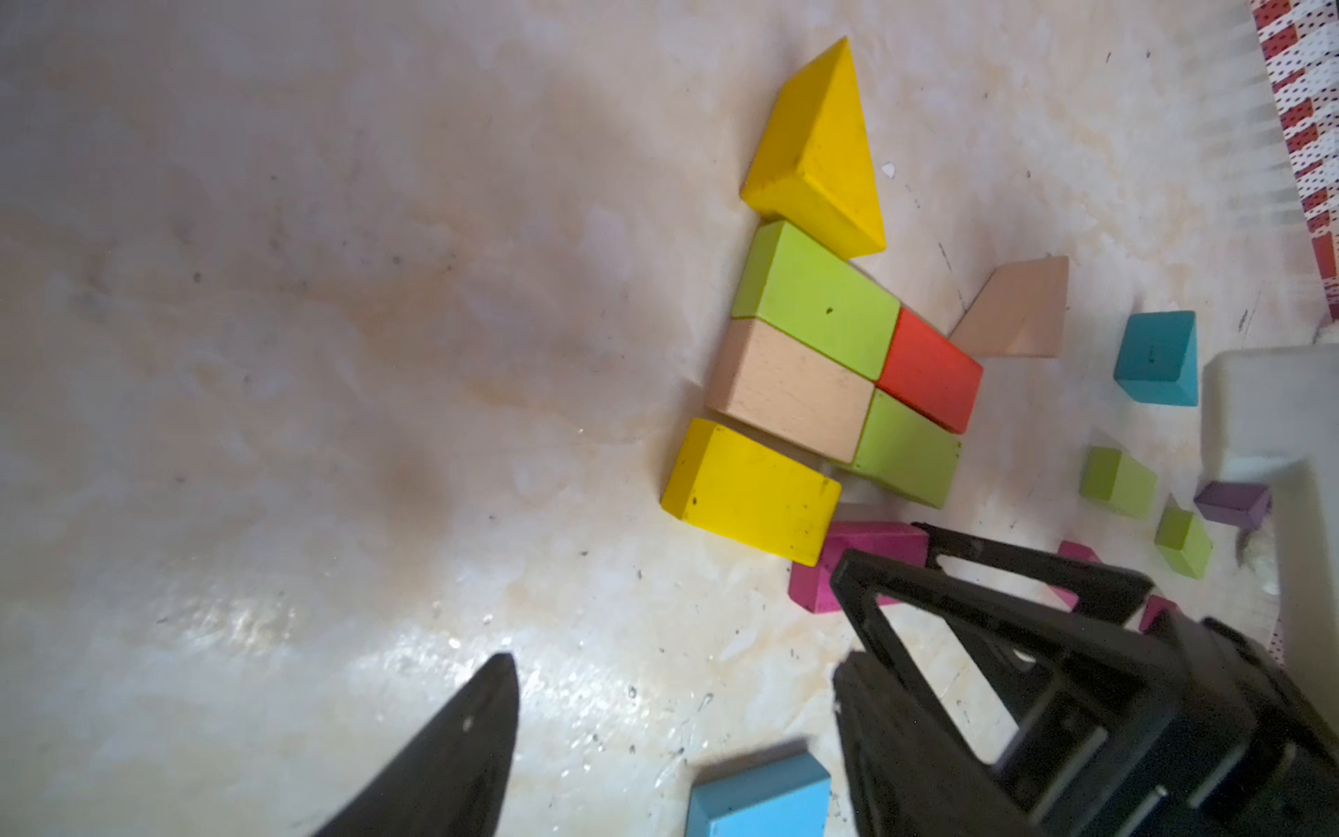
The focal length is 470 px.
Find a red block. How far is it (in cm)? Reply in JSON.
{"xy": [932, 376], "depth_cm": 18.7}
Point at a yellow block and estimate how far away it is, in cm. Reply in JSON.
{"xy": [736, 489], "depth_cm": 14.8}
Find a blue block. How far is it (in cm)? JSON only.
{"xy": [769, 800], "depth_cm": 17.2}
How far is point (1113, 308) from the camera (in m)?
0.284
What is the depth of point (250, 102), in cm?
9.8
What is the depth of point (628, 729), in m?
0.156
